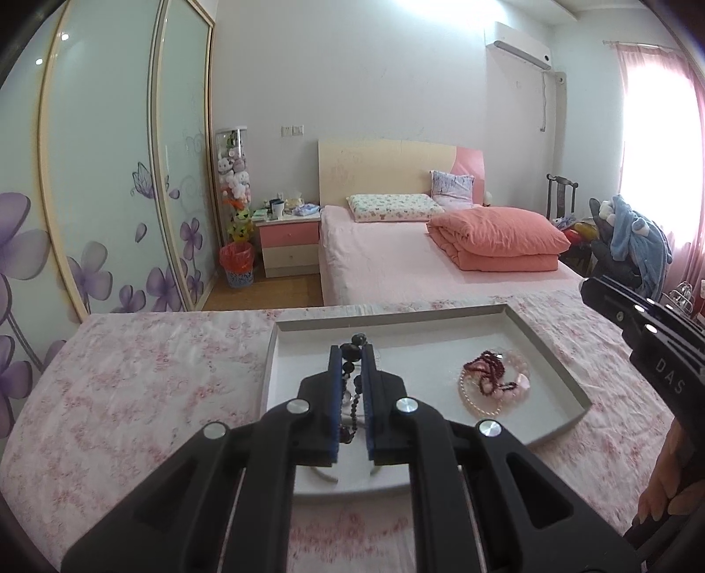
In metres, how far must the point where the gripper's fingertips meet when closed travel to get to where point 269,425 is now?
0.069

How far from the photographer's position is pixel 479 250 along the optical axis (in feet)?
3.670

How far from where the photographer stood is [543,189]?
2.369m

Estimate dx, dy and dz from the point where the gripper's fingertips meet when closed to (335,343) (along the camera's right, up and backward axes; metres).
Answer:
(-0.019, -0.033, -0.194)

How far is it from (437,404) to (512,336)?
16.8cm

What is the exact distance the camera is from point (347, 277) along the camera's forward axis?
113.9 centimetres

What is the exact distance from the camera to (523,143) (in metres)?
2.090

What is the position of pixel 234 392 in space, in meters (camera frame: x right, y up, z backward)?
(-0.128, -0.114, -0.259)

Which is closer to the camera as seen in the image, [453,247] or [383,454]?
[383,454]

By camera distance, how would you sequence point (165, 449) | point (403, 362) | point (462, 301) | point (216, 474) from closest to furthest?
point (216, 474)
point (165, 449)
point (403, 362)
point (462, 301)

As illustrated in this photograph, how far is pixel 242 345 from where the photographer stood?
329mm

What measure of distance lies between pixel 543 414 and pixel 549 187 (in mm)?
2581

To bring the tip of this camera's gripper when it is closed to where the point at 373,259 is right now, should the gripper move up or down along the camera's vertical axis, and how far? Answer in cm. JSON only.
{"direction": "up", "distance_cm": 17.0}

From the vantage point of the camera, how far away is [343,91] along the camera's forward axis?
173.5cm

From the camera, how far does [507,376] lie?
27.1 centimetres

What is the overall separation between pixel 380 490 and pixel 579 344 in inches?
14.87

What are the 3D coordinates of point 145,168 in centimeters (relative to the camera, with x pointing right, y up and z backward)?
(-103.9, 60.1, -96.7)

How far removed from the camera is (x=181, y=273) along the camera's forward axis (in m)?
1.382

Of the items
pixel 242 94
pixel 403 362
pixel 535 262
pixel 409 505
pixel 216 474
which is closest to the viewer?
pixel 216 474

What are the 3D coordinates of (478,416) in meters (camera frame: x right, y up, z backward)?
(0.128, -0.130, -0.230)

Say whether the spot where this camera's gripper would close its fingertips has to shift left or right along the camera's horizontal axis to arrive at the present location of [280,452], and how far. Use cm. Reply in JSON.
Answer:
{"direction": "left", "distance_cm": 1.7}

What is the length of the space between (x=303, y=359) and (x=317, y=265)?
176.9 centimetres

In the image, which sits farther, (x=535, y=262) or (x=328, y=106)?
(x=328, y=106)

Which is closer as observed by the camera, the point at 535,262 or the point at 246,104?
the point at 535,262

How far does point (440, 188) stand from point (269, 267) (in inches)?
59.57

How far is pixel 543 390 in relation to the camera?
245 mm

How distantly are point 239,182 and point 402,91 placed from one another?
59.35 inches
